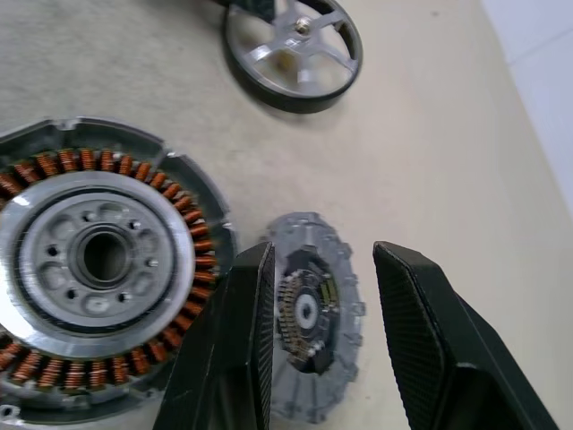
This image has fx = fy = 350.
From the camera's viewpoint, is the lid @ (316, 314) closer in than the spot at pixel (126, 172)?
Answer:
No
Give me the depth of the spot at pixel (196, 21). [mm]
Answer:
Approximately 185 mm
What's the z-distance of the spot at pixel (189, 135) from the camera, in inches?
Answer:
Approximately 6.4 in
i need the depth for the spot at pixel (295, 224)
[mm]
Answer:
Approximately 157 mm
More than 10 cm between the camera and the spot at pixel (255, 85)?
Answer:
Yes
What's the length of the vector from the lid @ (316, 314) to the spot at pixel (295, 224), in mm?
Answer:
Approximately 44 mm
